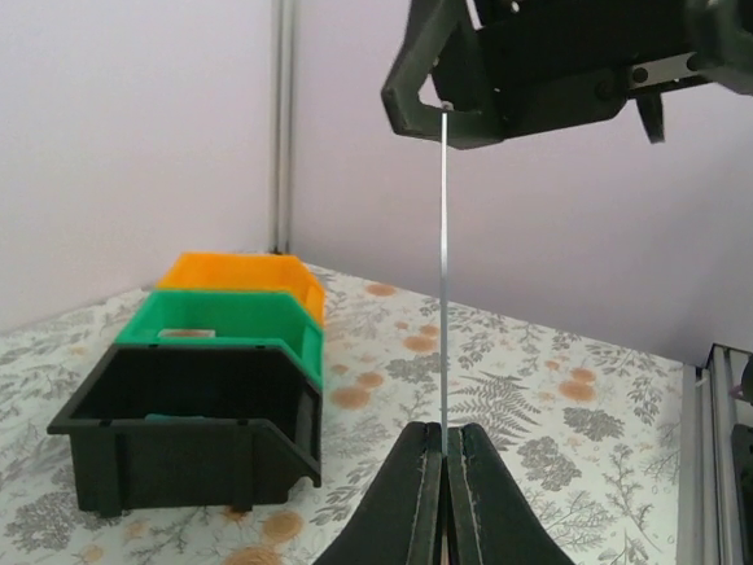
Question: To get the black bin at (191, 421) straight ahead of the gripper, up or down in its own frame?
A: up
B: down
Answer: B

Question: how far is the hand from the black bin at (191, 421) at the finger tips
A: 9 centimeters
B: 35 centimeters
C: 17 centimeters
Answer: B

